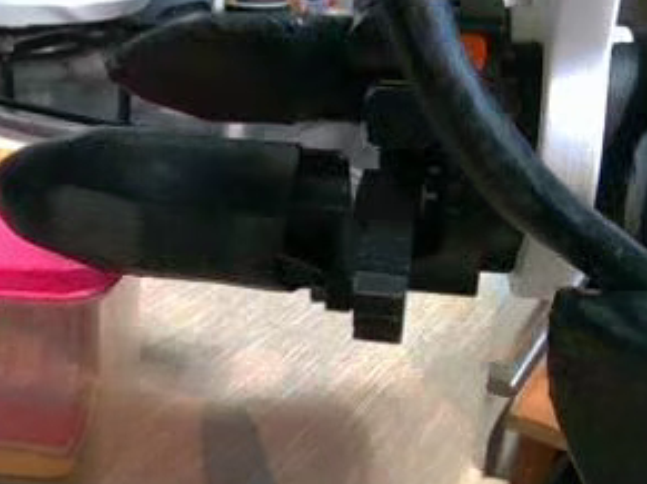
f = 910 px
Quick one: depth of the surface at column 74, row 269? 20.0 centimetres
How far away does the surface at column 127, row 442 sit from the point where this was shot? 24.7 centimetres
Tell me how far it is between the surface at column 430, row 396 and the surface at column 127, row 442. 9.9 centimetres
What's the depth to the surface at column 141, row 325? 30.7 centimetres
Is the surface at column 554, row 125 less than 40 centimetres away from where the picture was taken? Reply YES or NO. YES
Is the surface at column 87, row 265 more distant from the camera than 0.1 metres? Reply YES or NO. YES
